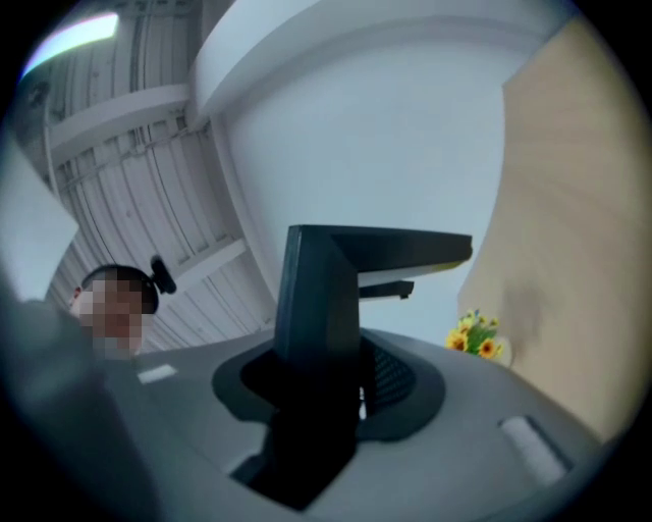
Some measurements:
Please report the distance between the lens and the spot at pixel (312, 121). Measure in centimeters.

Approximately 64.0 cm

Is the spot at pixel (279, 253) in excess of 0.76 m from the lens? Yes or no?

Yes

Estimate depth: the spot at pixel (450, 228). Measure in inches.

Approximately 23.2 in

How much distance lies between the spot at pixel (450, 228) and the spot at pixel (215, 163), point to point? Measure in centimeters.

Approximately 177.8 cm

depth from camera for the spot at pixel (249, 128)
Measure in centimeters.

Approximately 83.4 cm

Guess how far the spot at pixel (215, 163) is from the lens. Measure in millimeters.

Approximately 1059 mm

